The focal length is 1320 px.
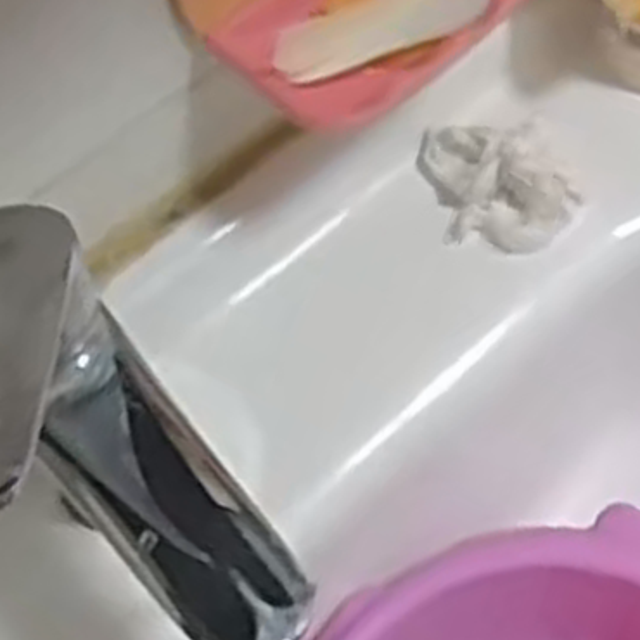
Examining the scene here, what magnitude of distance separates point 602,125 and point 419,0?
139mm

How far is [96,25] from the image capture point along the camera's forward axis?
0.48 meters

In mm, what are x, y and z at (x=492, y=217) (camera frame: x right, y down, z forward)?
(72, -43, 548)

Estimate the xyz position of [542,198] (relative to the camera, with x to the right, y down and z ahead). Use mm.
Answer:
(93, -51, 543)

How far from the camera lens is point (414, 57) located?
18.53 inches

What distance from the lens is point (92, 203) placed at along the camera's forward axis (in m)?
0.51

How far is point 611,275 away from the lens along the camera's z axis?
0.57 metres

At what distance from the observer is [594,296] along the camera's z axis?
1.902ft

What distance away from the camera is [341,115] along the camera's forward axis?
463 mm

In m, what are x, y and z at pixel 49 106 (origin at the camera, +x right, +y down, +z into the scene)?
(-0.098, -0.079, 0.490)

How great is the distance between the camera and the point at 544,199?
1.781 ft

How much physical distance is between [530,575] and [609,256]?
0.14 meters

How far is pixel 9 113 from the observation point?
0.49m

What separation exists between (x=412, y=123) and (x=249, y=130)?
3.31 inches

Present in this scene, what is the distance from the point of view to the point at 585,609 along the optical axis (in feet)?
1.77

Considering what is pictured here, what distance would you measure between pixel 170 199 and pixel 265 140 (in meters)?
0.04
